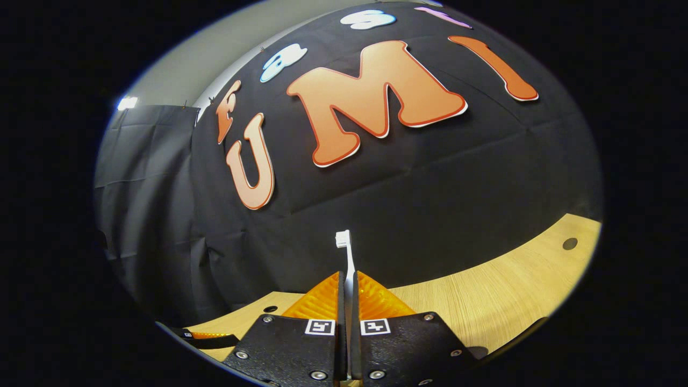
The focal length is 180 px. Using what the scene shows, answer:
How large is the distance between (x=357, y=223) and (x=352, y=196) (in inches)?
2.48

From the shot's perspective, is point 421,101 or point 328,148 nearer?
point 421,101

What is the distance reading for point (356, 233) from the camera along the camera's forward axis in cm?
35.2

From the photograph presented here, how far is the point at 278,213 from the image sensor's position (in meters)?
0.437

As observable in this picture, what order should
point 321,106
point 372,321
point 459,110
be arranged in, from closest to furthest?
point 372,321 → point 459,110 → point 321,106

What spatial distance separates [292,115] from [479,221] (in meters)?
0.488

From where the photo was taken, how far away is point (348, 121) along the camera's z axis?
12.34 inches

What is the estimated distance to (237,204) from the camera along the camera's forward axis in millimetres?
519

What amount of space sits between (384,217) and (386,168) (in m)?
0.104

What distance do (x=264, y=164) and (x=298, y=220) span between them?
201 mm

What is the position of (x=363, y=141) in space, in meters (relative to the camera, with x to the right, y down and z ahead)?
(0.033, -0.123, 0.311)

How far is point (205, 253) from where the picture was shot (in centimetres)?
61.0

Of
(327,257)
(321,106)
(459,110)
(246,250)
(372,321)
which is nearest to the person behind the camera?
(372,321)

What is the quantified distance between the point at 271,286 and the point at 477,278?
2.071ft

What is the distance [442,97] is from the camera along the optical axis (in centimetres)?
22.8

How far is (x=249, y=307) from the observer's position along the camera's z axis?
1.294 ft

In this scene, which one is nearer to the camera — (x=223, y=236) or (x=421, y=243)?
(x=421, y=243)

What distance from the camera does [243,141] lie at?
1.547ft

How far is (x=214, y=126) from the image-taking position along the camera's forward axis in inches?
22.05

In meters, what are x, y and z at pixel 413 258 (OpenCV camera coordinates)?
(0.137, 0.138, 0.311)

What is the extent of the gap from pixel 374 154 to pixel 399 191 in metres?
0.088

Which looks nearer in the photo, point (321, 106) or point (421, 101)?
point (421, 101)

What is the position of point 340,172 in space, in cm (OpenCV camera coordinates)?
(-1.0, -6.0, 34.2)
